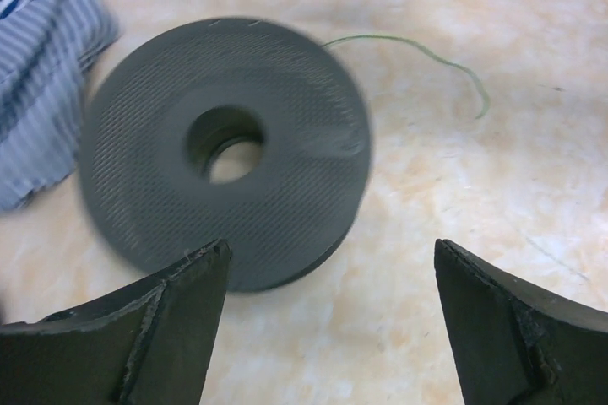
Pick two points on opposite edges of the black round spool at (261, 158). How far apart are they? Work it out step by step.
Actual span ≈ 19.5 cm
Opposite edges: (86, 120), (366, 182)
Apparent span = √((366 - 86)² + (182 - 120)²) = 287 px
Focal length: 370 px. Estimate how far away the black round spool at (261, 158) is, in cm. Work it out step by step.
Distance = focal length · actual span / apparent span = 370 · 19.5 / 287 = 25.1 cm
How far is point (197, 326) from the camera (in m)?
0.112
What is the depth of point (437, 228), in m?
0.298
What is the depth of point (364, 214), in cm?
30.0
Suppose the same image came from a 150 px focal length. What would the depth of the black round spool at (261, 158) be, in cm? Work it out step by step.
Distance = focal length · actual span / apparent span = 150 · 19.5 / 287 = 10.2 cm
